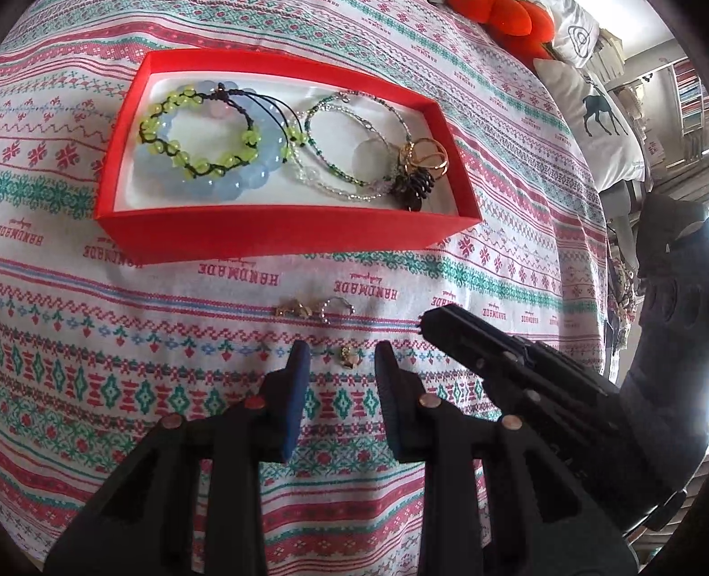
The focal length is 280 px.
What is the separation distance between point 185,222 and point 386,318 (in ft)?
0.40

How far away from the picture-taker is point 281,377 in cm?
9.1

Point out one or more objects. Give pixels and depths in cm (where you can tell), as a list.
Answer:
- red box (285,227): 10.3 cm
- green bead bracelet (194,131)

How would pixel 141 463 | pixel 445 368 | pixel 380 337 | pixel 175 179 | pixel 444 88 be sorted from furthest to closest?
pixel 444 88, pixel 445 368, pixel 380 337, pixel 175 179, pixel 141 463

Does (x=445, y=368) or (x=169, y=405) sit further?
(x=445, y=368)

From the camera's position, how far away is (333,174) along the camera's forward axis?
0.12 metres

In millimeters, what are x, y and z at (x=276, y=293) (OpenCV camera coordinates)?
(-39, 3, 136)

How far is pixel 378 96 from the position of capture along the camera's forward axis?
141 mm

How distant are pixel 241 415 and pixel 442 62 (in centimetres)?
40.2

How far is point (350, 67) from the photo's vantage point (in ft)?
0.57

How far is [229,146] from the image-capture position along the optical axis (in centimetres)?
9.9

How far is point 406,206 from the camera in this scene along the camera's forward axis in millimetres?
139

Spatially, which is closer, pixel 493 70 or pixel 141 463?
pixel 141 463

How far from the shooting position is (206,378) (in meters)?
0.11

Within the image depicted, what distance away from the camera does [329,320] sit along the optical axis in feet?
0.49

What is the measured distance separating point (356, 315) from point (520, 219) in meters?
0.25

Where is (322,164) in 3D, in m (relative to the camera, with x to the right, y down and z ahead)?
(-0.015, -0.059, 0.123)

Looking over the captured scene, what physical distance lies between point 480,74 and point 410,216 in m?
0.36
